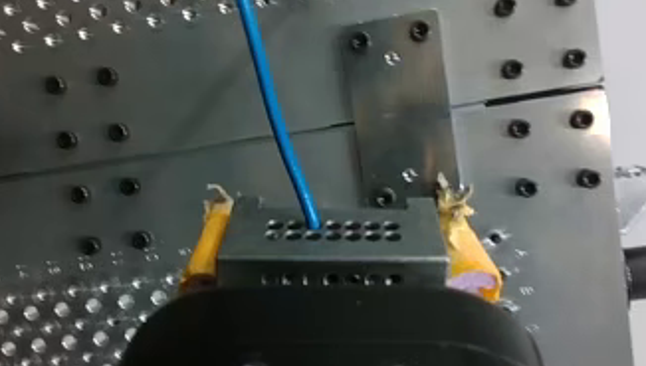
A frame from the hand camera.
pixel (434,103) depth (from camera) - 31 cm
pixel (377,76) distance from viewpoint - 31 cm
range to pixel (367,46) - 31 cm
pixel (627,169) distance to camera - 32 cm
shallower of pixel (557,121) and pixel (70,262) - Pixel (557,121)
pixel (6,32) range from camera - 34 cm
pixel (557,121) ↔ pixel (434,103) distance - 6 cm
